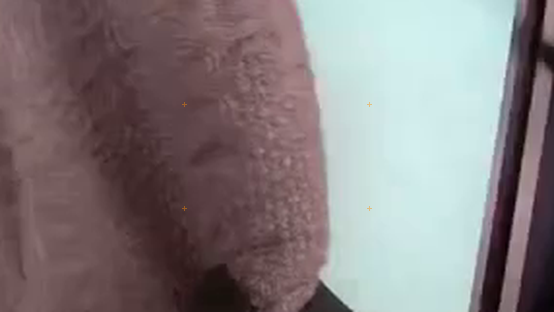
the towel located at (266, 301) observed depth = 9 centimeters
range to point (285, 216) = 10 centimeters
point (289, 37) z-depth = 10 centimeters
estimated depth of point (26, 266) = 11 centimeters
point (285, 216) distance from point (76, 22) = 5 centimeters
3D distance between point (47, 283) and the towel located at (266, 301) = 5 centimeters
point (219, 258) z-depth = 10 centimeters
